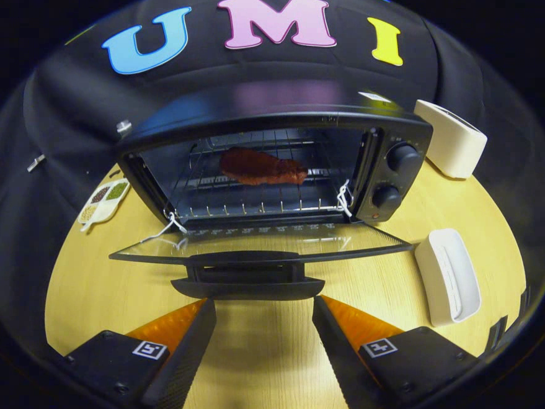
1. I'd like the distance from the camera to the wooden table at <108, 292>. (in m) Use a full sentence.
The distance between the lens and the wooden table at <108, 292> is 0.223 meters.
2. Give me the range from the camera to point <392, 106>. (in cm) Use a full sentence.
From the viewpoint of this photo, point <392, 106> is 17.9 centimeters away.
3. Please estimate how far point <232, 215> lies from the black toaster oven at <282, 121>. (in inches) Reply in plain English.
Straight-line distance, point <232, 215> to the black toaster oven at <282, 121>: 6.9 inches.
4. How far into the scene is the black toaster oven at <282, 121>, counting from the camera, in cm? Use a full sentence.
The estimated depth of the black toaster oven at <282, 121> from the camera is 16.3 centimeters.
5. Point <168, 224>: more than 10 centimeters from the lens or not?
Yes.
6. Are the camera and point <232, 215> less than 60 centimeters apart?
Yes.
